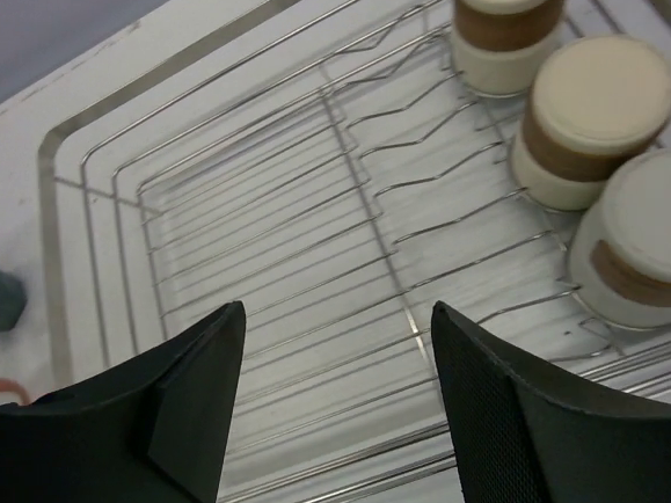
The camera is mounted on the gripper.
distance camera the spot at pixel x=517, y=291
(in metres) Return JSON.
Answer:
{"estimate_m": 0.312}
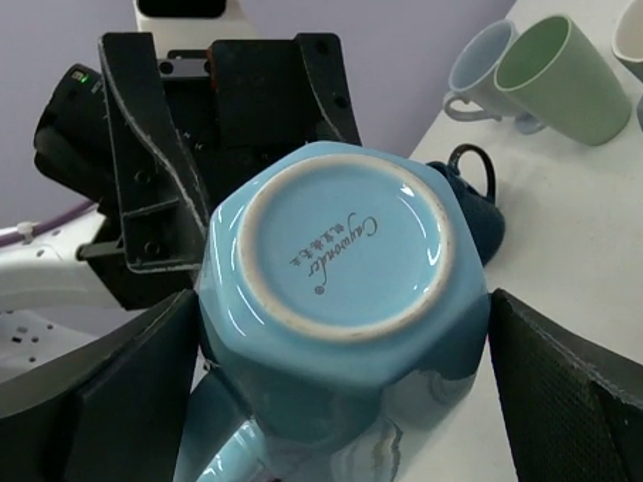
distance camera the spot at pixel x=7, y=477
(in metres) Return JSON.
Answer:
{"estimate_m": 0.065}
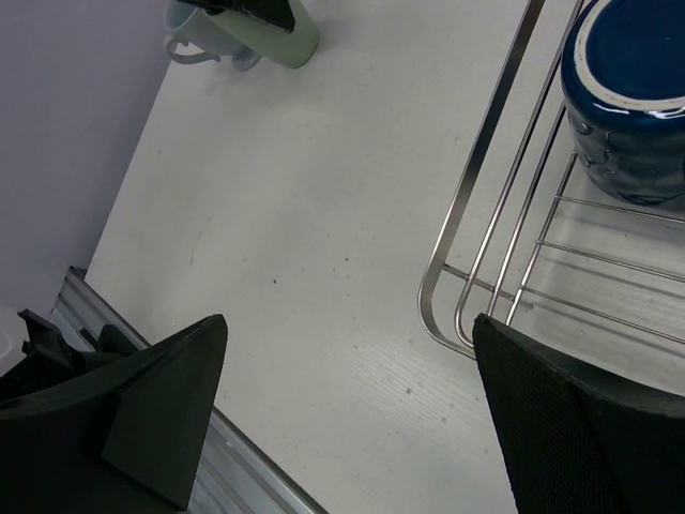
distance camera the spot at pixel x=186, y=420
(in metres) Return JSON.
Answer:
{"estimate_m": 0.112}
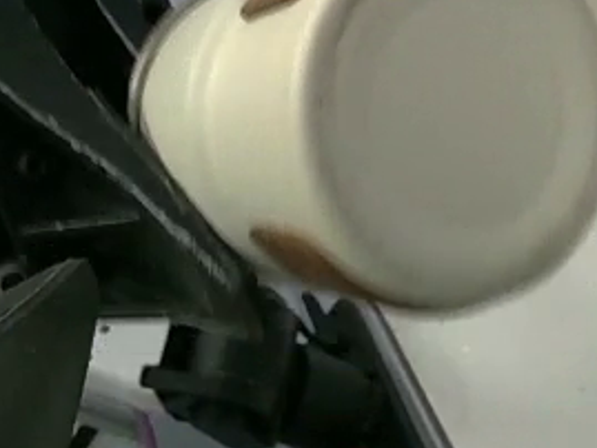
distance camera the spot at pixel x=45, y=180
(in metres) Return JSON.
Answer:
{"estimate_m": 0.208}
